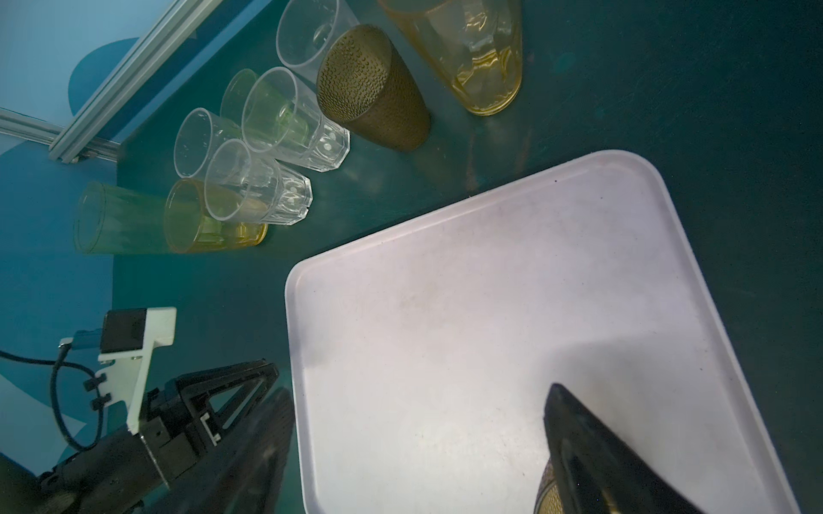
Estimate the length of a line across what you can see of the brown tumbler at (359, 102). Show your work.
Actual size ~ 7.3 cm
Edges: (332, 119), (409, 72)
Size in pixels = sqrt((409 - 332)**2 + (119 - 72)**2) = 90 px
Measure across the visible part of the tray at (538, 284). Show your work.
Actual size ~ 38.8 cm
Edges: (292, 367), (723, 329)
Size in pixels = sqrt((723 - 292)**2 + (367 - 329)**2) = 433 px
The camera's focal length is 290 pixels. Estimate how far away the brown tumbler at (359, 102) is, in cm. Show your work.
Depth = focal length * actual size / size in pixels = 290 * 7.3 / 90 = 23.5 cm
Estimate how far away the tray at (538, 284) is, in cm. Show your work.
Depth = focal length * actual size / size in pixels = 290 * 38.8 / 433 = 26.0 cm
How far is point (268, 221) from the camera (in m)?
0.35
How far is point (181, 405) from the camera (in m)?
0.23
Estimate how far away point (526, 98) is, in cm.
26.3
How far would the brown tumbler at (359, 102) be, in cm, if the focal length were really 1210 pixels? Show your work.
Depth = focal length * actual size / size in pixels = 1210 * 7.3 / 90 = 98.1 cm
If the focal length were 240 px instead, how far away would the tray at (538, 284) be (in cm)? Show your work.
Depth = focal length * actual size / size in pixels = 240 * 38.8 / 433 = 21.5 cm
